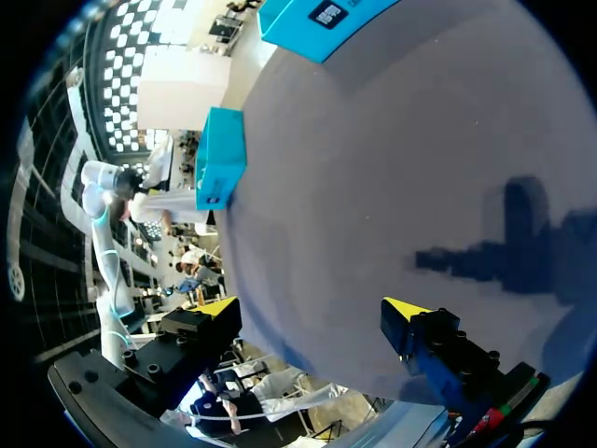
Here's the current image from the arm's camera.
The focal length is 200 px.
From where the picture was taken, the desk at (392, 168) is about 23 centimeters away.
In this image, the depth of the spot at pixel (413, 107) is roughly 19 centimeters.
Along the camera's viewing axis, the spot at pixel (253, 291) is 63 centimeters out.
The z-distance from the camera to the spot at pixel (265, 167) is 50 centimeters.
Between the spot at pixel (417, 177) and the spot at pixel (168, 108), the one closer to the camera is the spot at pixel (417, 177).
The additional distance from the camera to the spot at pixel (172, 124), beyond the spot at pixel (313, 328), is 393 centimeters.
